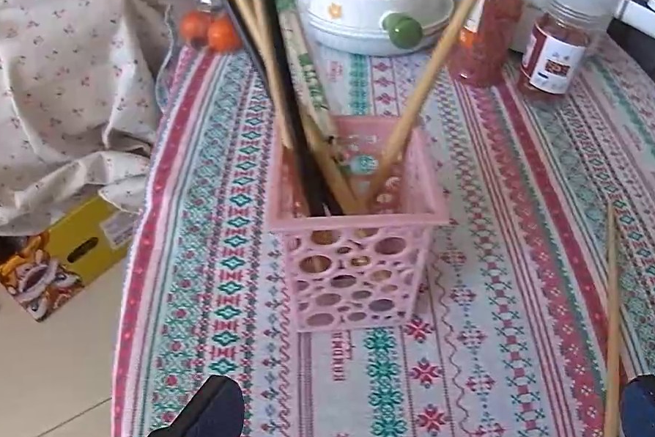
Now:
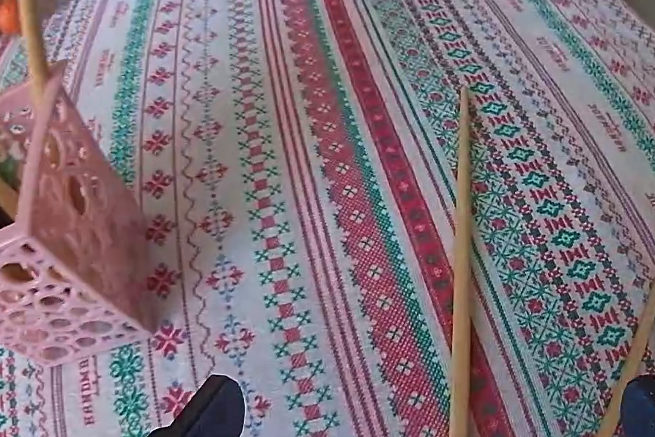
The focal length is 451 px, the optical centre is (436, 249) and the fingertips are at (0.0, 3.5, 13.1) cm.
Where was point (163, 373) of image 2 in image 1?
[414, 351]
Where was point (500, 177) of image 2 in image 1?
[632, 265]
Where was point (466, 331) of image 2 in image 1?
[616, 354]
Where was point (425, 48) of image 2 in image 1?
[581, 167]
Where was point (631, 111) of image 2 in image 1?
out of view
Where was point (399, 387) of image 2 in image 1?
[576, 381]
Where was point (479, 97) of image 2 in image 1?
[617, 210]
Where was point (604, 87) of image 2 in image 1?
out of view
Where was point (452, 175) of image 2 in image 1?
[604, 259]
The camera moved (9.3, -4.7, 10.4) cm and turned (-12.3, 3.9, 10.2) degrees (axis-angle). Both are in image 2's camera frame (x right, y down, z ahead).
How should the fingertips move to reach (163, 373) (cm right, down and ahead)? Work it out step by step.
Match in image 1: (414, 351)
Lens distortion: too large to triangulate
Depth by eye ≈ 16.4 cm
Right of the camera ≈ -11.8 cm
Down from the camera ≈ 5.4 cm
From the fingertips = (right, down, depth) − fingertips = (-11.8, 5.4, 16.4) − (0.0, 3.5, 13.1) = (-11.8, 1.9, 3.3) cm
Would closing now pinch that exact spot? no
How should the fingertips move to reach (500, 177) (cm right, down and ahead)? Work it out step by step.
Match in image 1: (632, 265)
Lens distortion: too large to triangulate
Depth by eye ≈ 23.5 cm
Right of the camera ≈ 3.4 cm
Down from the camera ≈ -3.9 cm
From the fingertips = (right, down, depth) − fingertips = (3.4, -3.9, 23.5) − (0.0, 3.5, 13.1) = (3.4, -7.4, 10.4) cm
Would closing now pinch that exact spot? no
